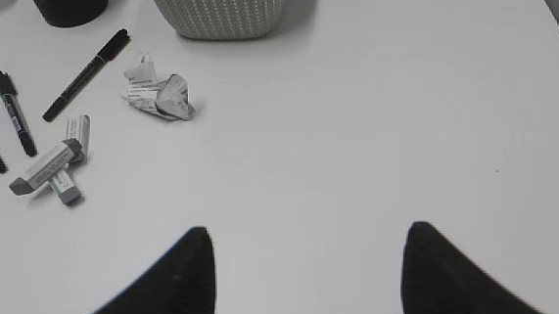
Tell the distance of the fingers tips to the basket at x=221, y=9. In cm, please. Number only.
42.2
